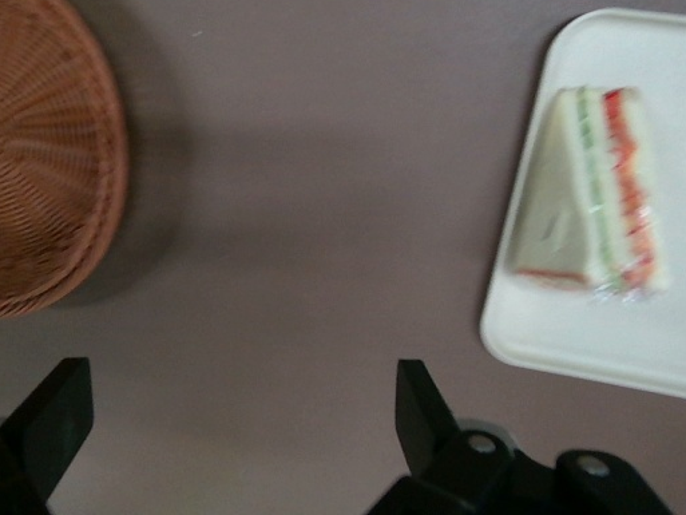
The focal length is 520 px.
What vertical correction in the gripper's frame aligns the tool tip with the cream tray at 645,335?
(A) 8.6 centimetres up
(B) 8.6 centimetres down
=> B
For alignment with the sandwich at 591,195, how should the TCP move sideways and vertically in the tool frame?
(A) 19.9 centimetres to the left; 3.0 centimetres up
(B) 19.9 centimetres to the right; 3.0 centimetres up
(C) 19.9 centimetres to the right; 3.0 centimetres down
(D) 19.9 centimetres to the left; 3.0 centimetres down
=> B
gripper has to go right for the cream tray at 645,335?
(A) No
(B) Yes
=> B
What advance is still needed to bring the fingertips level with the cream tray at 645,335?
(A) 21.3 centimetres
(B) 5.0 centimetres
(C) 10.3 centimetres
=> A
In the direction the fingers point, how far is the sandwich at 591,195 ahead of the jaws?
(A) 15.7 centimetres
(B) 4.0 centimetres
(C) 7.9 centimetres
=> A
